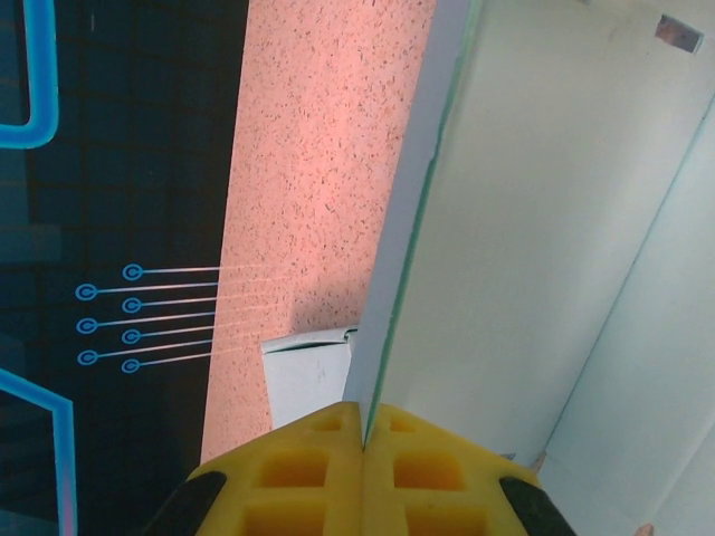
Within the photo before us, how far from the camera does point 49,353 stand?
40.9 centimetres

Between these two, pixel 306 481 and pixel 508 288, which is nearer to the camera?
pixel 306 481

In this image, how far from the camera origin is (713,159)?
0.137m

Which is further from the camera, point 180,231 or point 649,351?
point 180,231

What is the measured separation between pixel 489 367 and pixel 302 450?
0.105 meters

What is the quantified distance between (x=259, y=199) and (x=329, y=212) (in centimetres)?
11.0

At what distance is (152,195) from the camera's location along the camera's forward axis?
15.77 inches

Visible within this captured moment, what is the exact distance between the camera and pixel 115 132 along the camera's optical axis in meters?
0.362

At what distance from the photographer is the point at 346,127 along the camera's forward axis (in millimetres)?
273

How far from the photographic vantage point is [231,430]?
0.467 meters

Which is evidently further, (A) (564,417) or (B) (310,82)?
(B) (310,82)

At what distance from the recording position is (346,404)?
0.087m

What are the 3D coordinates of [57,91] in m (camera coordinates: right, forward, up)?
(-0.230, 0.330, 0.135)

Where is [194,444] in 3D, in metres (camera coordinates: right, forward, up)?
(-0.210, 0.558, -0.229)

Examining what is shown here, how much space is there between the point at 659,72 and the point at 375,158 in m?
0.144

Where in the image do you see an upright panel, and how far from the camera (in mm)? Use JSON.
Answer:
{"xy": [536, 223], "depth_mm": 144}

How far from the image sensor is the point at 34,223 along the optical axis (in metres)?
0.358

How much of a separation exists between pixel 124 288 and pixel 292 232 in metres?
0.203
